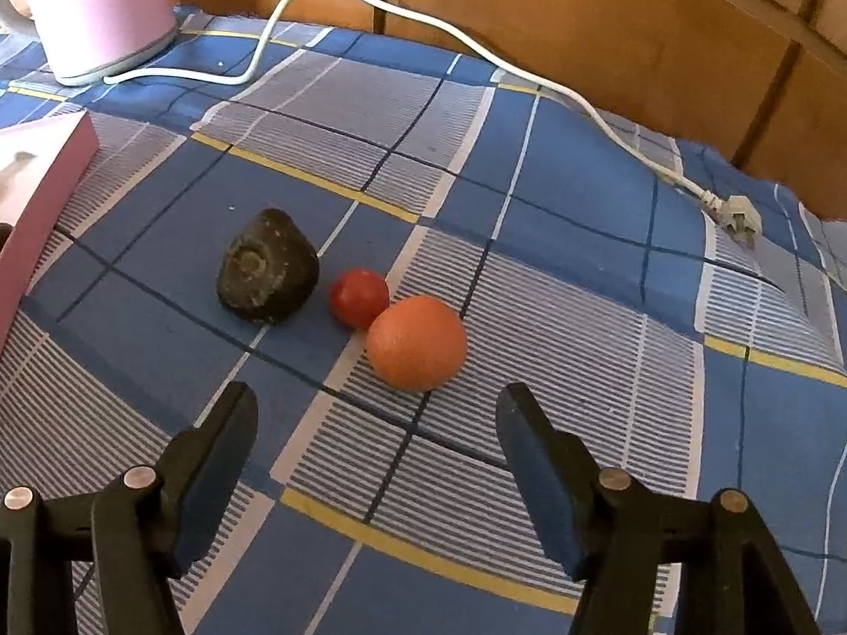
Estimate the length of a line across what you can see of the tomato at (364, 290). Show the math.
Actual size ≈ 2.7 cm
Opposite edges: (337, 320), (379, 274)
Size in pixels = √((379 − 337)² + (320 − 274)²) = 62 px
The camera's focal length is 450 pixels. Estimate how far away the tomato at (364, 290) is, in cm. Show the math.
Distance from the camera = focal length × actual size / size in pixels = 450 × 2.7 / 62 = 19.6 cm
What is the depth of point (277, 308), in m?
0.182
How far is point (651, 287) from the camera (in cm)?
22.0
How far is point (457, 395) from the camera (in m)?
0.179
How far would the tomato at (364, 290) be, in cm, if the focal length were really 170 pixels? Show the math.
Distance from the camera = focal length × actual size / size in pixels = 170 × 2.7 / 62 = 7.4 cm
